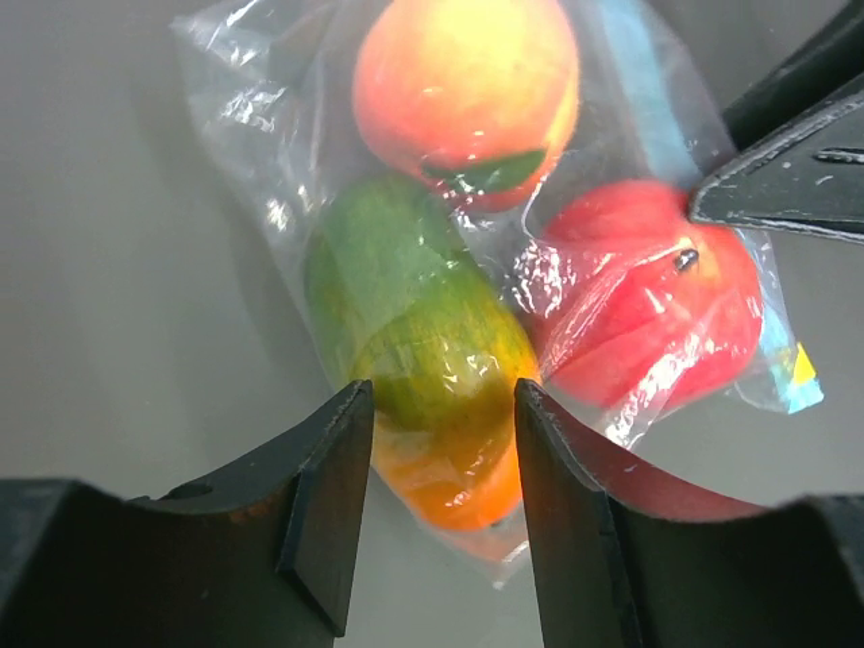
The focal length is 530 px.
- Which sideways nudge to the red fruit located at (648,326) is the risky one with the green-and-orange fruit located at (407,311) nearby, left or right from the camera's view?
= left
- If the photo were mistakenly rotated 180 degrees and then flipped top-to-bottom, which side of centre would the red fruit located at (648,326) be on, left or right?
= left
